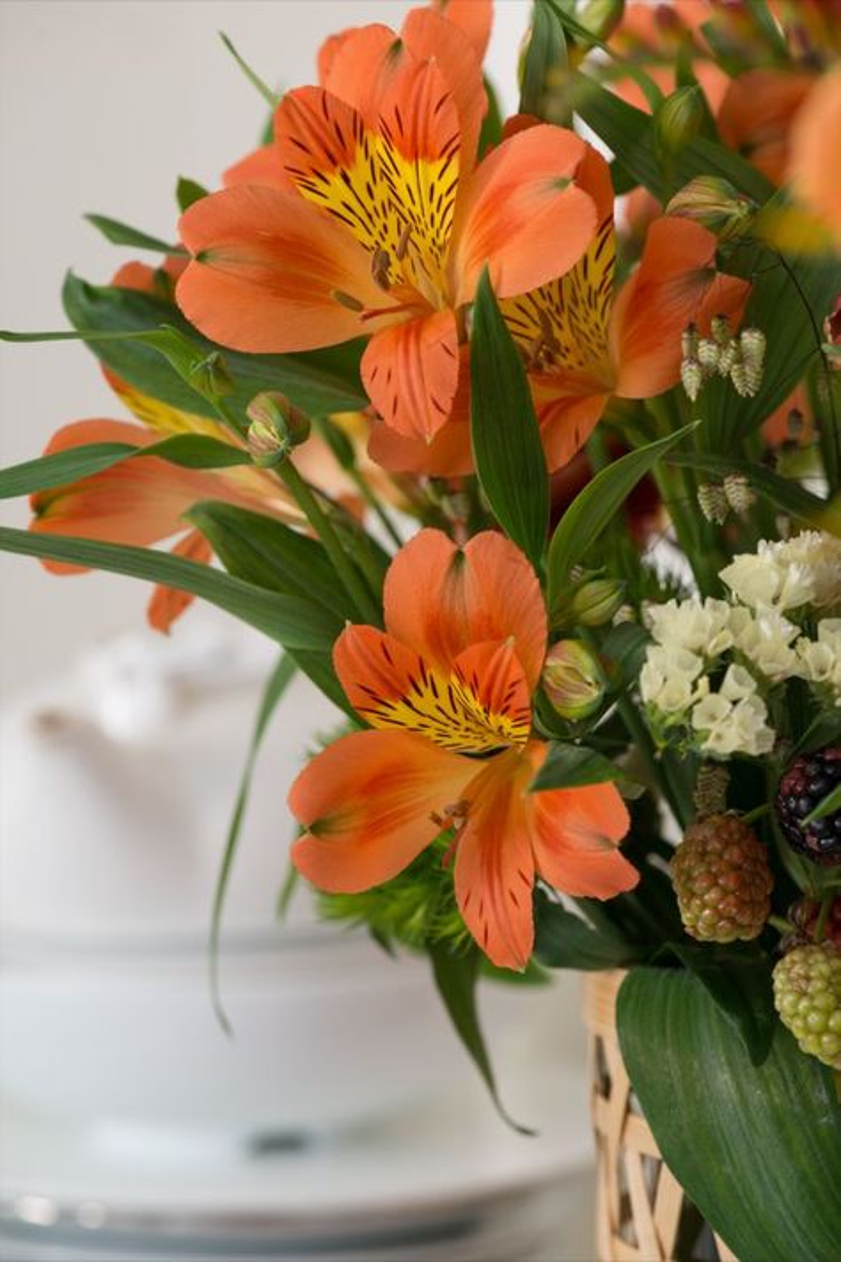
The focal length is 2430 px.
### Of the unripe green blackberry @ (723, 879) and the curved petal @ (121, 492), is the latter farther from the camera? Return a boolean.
true

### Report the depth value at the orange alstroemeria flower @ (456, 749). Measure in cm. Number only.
41.0

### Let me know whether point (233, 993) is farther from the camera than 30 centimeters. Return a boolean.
true

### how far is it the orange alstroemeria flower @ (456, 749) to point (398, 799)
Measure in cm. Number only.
1.3

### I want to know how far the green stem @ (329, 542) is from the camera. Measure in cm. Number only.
43.1

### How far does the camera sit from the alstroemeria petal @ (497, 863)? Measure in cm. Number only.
39.9

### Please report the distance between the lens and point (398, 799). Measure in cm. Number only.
41.1

